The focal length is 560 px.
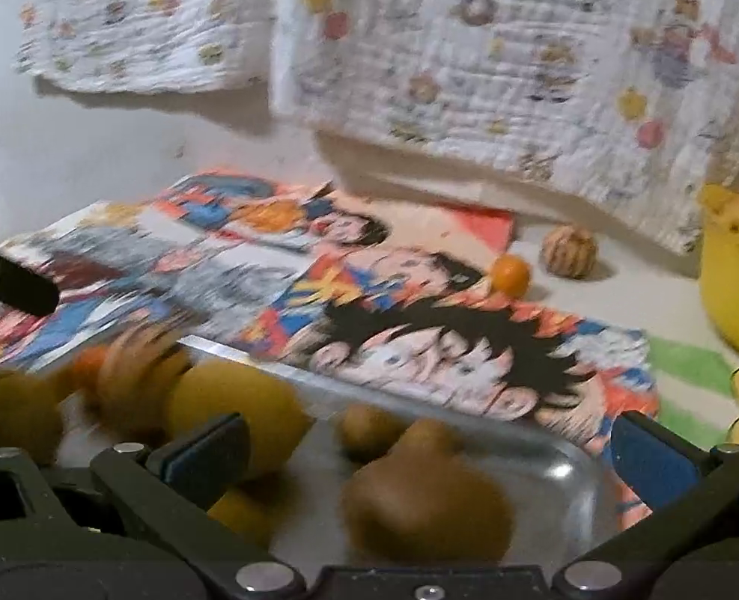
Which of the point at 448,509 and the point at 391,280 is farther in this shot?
the point at 391,280

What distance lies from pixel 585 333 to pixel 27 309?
35.1 centimetres

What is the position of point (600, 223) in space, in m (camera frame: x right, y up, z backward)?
(0.221, 0.073, -0.502)

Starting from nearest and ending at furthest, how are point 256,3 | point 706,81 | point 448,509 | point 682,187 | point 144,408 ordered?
point 448,509 → point 144,408 → point 706,81 → point 682,187 → point 256,3

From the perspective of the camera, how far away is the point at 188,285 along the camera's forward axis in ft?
1.340

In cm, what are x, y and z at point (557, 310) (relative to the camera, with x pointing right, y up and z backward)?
(14.6, -0.8, -42.1)

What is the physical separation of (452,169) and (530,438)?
0.327 metres

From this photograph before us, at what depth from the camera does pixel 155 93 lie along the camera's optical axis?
2.117ft

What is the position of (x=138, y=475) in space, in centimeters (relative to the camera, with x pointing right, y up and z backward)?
(-3.7, -2.8, -8.1)

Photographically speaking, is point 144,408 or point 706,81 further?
point 706,81

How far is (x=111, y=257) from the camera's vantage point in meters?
0.426

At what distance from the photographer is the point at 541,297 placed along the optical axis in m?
0.437

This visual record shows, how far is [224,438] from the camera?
117 mm

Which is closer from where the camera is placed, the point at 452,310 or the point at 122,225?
the point at 452,310

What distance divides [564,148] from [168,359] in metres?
0.382

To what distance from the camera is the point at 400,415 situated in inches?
11.09

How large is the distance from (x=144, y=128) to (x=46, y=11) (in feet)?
0.882

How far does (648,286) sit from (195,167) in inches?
21.10

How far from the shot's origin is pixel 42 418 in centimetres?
21.4

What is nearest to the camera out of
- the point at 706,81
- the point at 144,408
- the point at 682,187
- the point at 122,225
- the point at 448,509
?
the point at 448,509

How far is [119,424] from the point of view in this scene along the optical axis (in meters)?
0.251

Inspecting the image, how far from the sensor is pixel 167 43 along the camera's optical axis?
0.593 metres

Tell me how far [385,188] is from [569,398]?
0.330 metres
